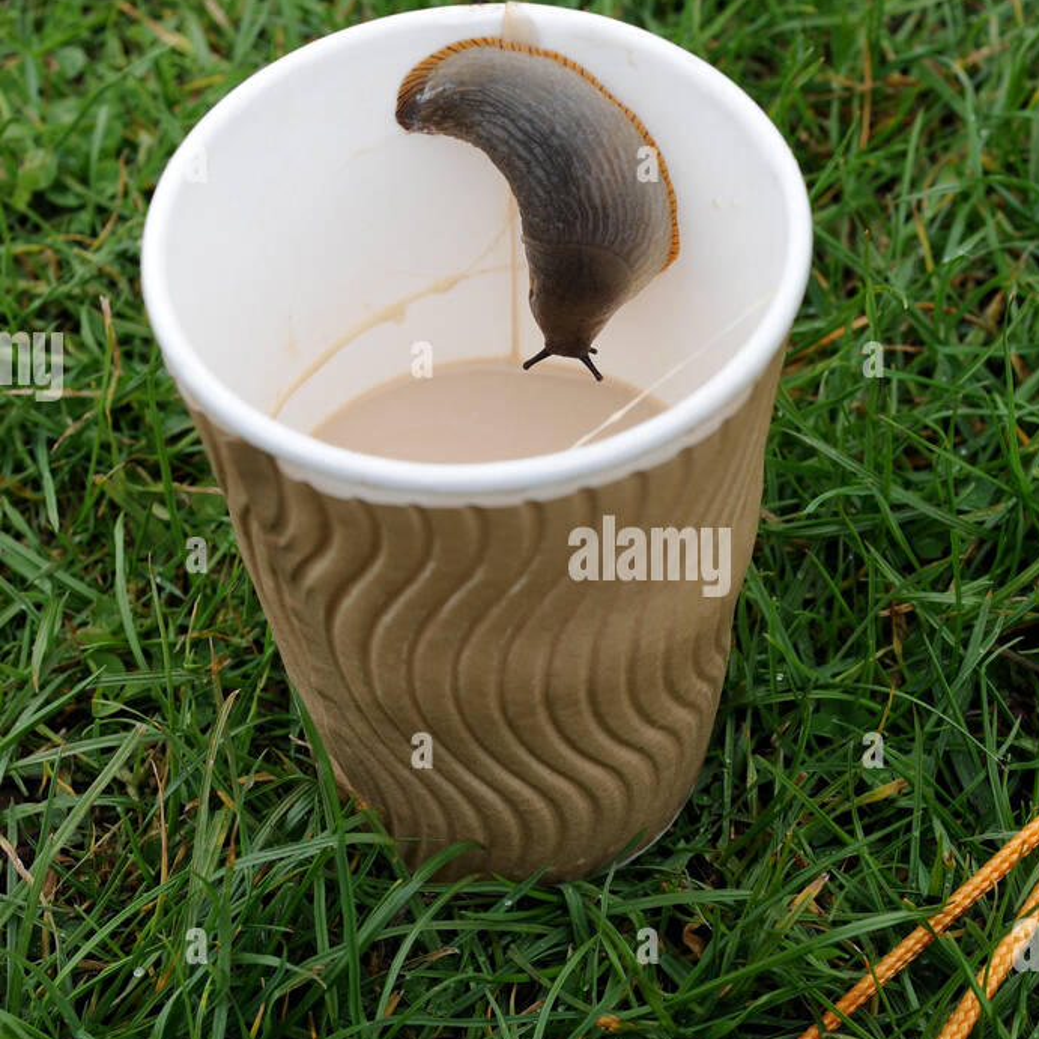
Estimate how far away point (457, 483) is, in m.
0.436
